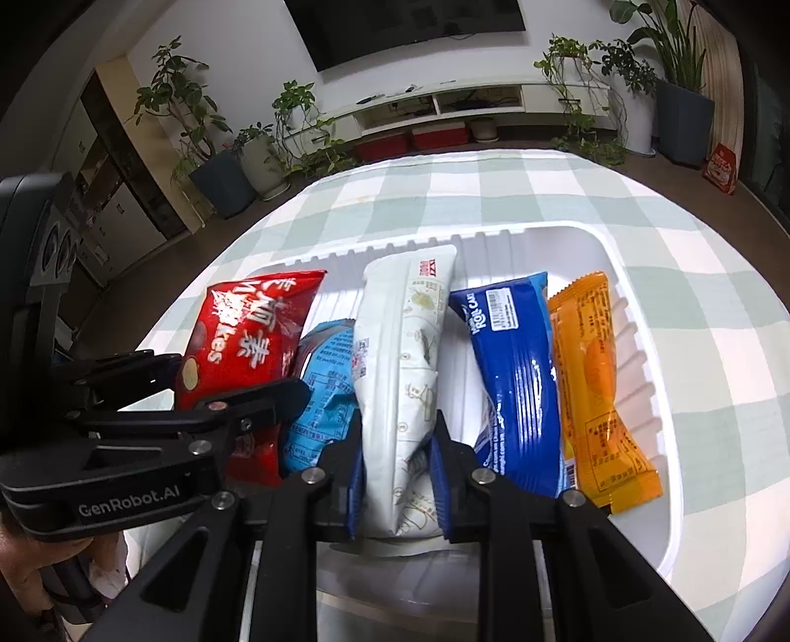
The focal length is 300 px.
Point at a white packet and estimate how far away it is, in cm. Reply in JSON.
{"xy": [407, 288], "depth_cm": 12.9}
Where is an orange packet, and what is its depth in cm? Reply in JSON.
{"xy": [615, 473], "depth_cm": 8.1}
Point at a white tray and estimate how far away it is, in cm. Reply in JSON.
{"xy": [437, 584], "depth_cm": 9.4}
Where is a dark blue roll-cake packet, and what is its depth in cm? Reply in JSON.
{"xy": [506, 315], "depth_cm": 12.2}
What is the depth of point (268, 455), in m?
0.112
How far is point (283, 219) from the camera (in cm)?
33.8
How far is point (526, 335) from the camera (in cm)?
11.5
